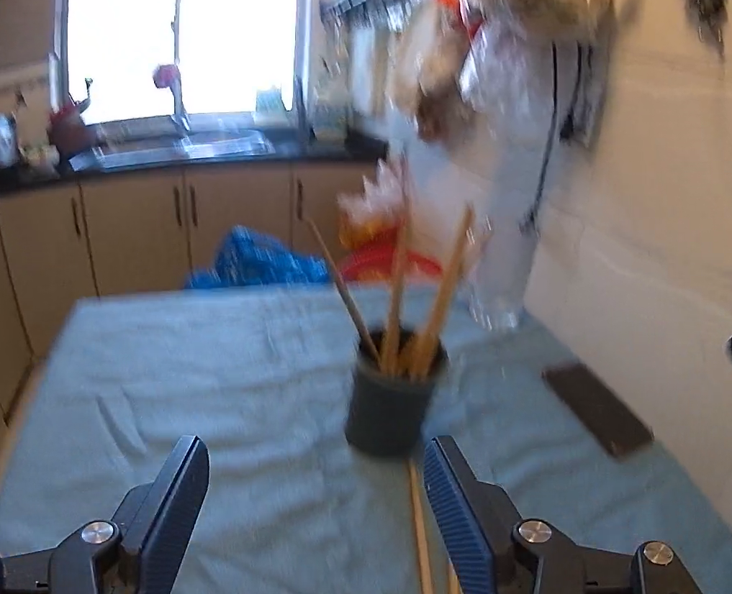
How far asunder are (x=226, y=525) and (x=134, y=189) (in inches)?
52.05

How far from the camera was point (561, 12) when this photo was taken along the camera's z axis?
21.13 inches

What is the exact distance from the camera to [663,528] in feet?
1.036

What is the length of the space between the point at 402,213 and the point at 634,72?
2.972ft

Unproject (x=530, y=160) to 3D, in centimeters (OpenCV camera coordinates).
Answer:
(34.1, -28.2, 83.5)

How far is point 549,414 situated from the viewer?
46.7 centimetres

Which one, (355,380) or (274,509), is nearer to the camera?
(274,509)

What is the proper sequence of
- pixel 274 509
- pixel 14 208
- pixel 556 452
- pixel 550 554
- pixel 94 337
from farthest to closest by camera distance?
pixel 14 208, pixel 94 337, pixel 556 452, pixel 274 509, pixel 550 554

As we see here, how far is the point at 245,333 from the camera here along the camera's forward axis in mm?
551

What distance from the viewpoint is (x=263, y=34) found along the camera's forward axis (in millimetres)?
1751

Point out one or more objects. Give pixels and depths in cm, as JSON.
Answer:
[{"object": "dark round holder", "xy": [396, 408], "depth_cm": 35.8}, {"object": "counter", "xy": [191, 383], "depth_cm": 44.6}]

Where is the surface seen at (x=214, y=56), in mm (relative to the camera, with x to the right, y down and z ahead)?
(-654, -1112, 1718)

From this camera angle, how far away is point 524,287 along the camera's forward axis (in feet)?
2.078

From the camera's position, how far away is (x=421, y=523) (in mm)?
320

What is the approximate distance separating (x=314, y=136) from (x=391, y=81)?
68.4 centimetres

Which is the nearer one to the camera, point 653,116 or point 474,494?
point 474,494

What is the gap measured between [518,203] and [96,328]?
2.683 ft

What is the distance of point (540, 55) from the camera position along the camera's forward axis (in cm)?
70.2
